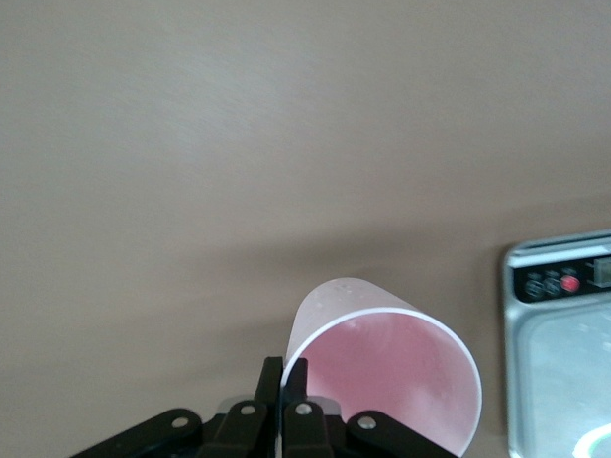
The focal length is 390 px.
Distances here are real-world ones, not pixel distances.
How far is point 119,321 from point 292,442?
246 mm

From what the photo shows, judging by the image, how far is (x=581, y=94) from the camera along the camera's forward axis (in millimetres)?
291

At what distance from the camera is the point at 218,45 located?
0.881ft

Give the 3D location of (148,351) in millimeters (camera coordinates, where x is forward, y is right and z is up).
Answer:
(301, -125, -97)

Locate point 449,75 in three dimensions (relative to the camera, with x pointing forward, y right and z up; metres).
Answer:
(0.282, 0.106, 0.113)

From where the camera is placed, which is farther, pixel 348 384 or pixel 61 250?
pixel 61 250

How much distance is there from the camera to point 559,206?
30.4 cm

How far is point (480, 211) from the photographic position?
30.0cm

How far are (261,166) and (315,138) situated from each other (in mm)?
44

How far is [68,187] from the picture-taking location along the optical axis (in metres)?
0.277

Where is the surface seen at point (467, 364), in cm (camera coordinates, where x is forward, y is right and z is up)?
(14.1, 6.1, -5.1)

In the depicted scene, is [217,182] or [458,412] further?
[217,182]

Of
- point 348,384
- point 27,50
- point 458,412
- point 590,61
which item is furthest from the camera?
point 590,61

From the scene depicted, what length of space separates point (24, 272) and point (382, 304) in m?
0.274

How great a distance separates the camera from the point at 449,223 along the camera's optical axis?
0.300m

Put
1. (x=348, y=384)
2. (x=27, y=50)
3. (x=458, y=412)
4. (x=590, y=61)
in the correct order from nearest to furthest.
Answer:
(x=458, y=412) < (x=348, y=384) < (x=27, y=50) < (x=590, y=61)

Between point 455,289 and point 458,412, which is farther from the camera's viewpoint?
point 455,289

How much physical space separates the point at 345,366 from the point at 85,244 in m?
0.208

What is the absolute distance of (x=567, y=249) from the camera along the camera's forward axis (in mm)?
291

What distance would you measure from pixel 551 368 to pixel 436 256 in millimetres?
123

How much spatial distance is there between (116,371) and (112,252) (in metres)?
0.097

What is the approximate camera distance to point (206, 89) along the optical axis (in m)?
0.273

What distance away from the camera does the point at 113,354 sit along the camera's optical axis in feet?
0.984
